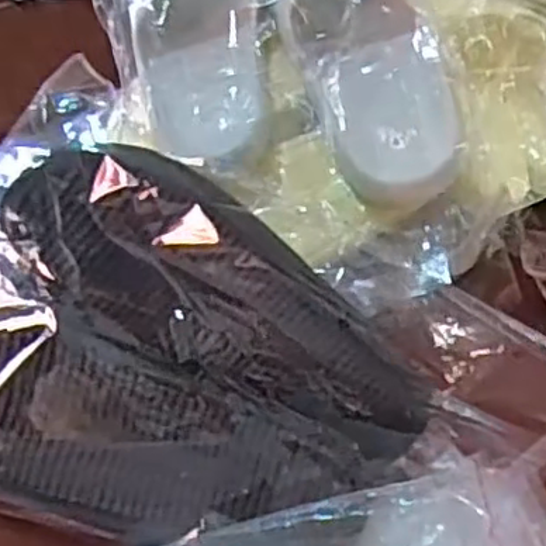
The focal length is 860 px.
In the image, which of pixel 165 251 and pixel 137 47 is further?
pixel 137 47

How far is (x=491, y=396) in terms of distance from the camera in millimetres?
522

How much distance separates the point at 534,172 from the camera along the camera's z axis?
2.202 feet

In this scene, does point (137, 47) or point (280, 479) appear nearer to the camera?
point (280, 479)

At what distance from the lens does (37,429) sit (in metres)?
0.529

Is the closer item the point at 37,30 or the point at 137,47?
the point at 137,47

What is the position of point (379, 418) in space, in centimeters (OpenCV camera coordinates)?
(6.4, 8.7, 52.1)

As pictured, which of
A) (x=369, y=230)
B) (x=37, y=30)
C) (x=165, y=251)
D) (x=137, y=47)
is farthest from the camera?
(x=37, y=30)

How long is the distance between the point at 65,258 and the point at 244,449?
6.11 inches

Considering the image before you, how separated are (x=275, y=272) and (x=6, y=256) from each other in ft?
0.521

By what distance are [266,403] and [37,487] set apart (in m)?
0.151

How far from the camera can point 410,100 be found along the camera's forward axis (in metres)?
0.591

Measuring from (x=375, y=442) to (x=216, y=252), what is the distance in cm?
14.8

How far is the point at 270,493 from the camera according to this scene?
514 millimetres

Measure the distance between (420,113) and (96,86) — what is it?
0.216 m

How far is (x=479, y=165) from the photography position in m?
0.621

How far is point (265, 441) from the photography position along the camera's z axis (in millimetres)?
518

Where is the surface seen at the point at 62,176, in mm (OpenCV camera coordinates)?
(-122, -56, 502)

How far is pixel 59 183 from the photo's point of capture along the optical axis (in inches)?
19.82

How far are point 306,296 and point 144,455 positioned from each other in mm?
137

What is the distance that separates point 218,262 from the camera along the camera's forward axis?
0.511 metres

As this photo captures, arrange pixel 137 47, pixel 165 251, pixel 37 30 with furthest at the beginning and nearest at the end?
pixel 37 30 → pixel 137 47 → pixel 165 251

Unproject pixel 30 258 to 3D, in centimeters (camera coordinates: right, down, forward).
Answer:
(-14.3, -0.9, 51.3)
